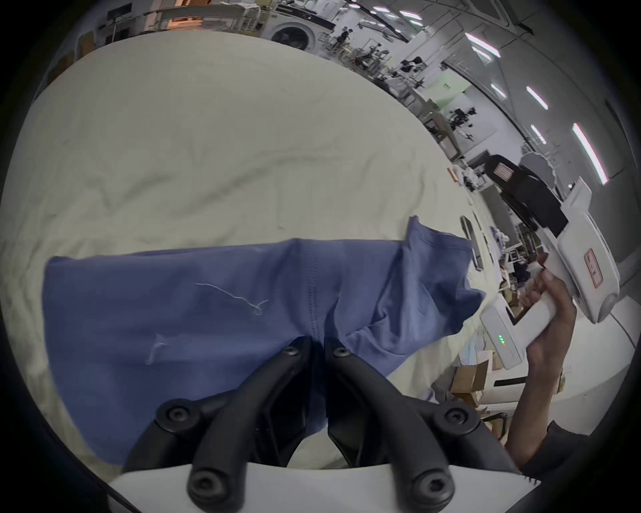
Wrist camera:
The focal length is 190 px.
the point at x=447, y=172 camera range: 613 mm
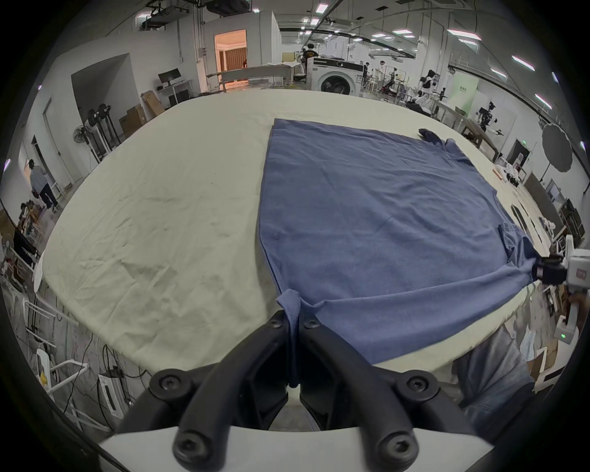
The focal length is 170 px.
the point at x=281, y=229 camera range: 178 mm
